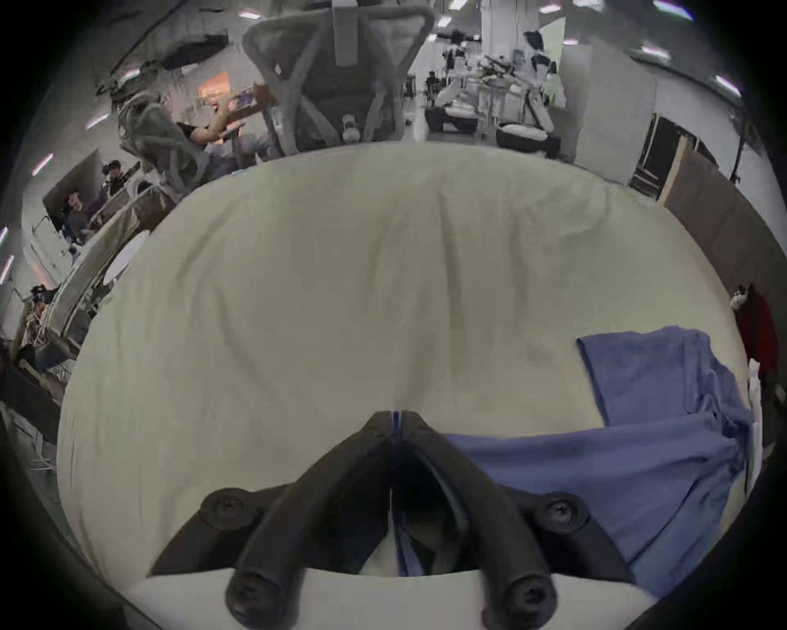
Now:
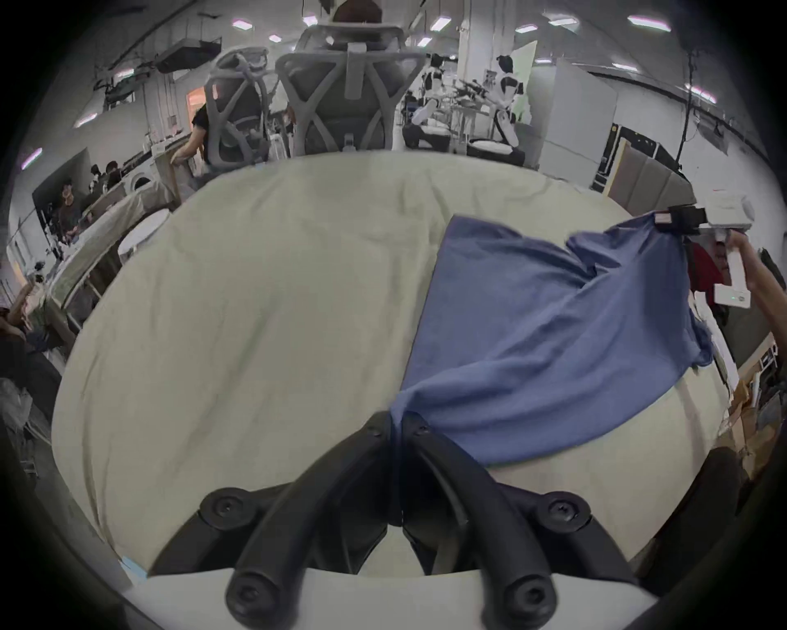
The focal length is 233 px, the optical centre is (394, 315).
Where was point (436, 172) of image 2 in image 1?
[441, 172]
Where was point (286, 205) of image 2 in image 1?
[228, 243]
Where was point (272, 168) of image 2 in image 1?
[252, 177]
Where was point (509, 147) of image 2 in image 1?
[543, 132]
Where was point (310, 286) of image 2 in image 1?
[206, 416]
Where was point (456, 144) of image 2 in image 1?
[484, 128]
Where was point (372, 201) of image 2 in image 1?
[325, 236]
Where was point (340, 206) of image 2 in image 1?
[281, 248]
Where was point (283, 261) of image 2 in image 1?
[191, 358]
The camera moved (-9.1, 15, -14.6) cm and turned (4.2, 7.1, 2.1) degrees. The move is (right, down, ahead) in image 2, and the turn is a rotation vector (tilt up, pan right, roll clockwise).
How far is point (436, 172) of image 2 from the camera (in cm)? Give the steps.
In image 1: (441, 172)
Lens distortion: too large to triangulate
Estimated depth ~ 59.7 cm
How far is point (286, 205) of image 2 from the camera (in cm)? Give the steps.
In image 1: (228, 243)
Lens distortion: too large to triangulate
Estimated depth ~ 43.8 cm
